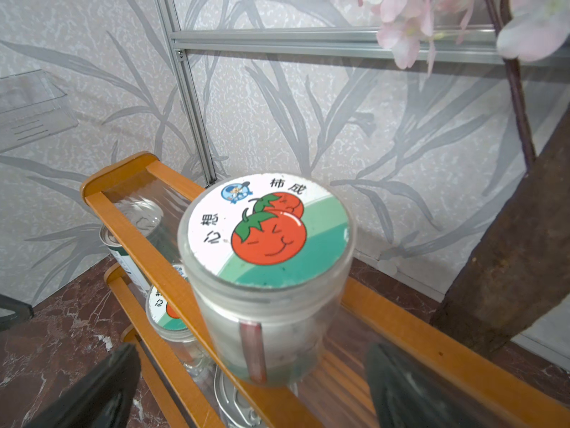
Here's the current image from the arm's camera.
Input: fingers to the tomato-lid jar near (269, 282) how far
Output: about 2.9 centimetres
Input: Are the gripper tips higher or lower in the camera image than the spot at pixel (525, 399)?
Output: higher
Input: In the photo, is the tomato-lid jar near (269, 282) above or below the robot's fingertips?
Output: above
